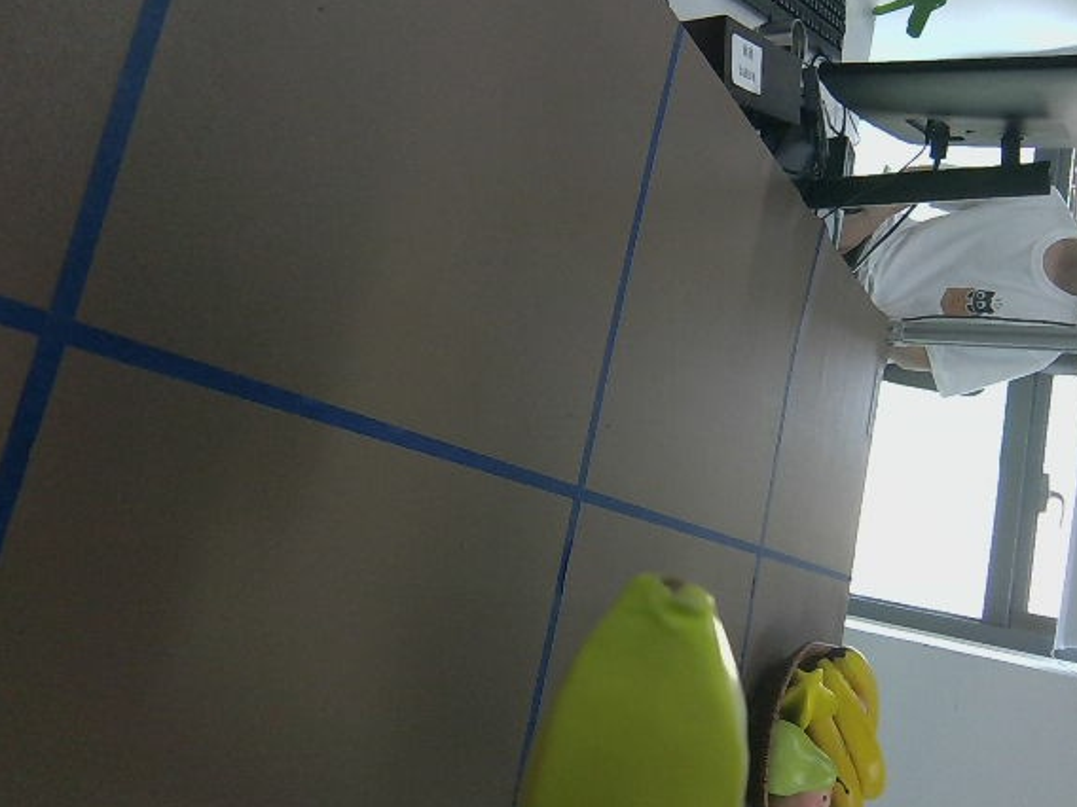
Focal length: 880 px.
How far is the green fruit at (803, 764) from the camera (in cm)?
89.5
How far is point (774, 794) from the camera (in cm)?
95.9
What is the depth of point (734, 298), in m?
0.860
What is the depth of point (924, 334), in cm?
132.0
